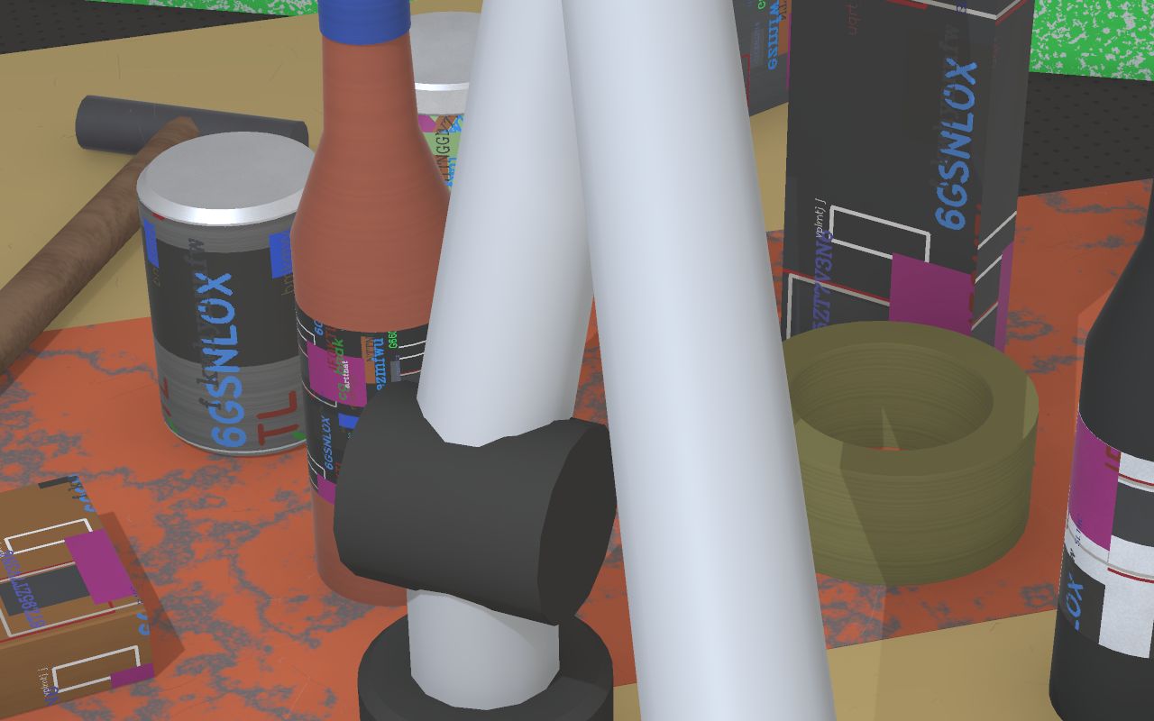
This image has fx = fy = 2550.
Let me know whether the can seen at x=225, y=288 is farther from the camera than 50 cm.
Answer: yes
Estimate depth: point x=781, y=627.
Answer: roughly 62.9 cm
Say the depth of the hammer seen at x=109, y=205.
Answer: roughly 113.7 cm
